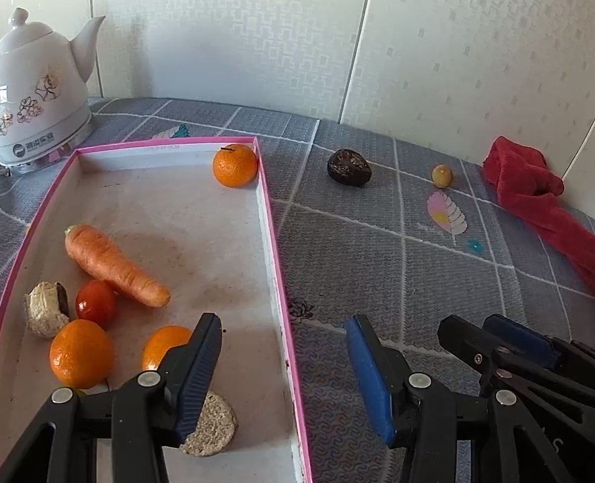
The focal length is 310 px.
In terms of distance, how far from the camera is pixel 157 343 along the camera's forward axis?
13.4 cm

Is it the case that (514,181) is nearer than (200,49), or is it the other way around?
(514,181)

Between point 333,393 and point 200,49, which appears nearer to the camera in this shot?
point 333,393

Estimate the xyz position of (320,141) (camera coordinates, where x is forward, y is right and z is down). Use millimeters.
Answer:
(338, 27, -115)

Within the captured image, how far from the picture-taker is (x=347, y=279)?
8.59 inches

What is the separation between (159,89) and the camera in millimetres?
377

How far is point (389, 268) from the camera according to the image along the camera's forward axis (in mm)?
231

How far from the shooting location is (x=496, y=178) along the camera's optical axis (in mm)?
320

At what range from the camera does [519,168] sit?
0.284 m

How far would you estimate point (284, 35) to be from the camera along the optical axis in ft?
1.016

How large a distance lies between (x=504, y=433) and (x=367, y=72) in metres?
0.381

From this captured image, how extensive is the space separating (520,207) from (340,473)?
32.7cm

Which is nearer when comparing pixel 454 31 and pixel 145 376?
pixel 145 376

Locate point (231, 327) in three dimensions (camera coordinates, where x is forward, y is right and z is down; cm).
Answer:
(17.9, -4.0, 5.3)

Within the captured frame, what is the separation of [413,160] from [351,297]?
225 mm

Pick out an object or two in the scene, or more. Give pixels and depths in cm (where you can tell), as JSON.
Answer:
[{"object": "pink-rimmed tray", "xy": [269, 242], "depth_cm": 19.8}, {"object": "small yellow-brown fruit", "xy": [442, 175], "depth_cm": 30.6}, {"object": "red towel", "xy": [573, 232]}, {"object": "carrot", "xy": [114, 266], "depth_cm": 16.7}, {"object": "tomato", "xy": [95, 301], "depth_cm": 15.1}, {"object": "white kettle", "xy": [32, 103]}]

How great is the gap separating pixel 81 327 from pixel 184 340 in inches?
2.34

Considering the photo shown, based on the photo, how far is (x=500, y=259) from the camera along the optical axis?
0.258 meters
